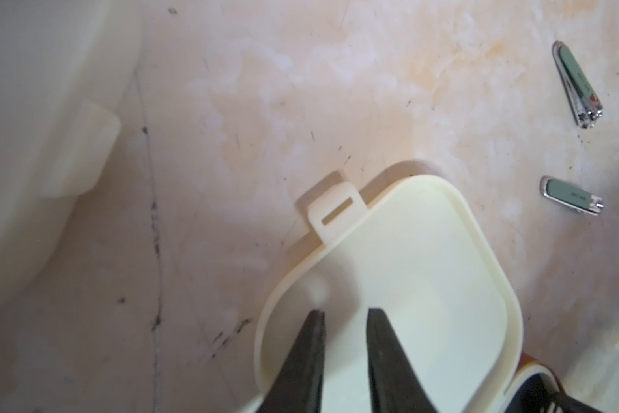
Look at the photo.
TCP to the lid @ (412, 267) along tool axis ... 2 centimetres
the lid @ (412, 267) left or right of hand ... right
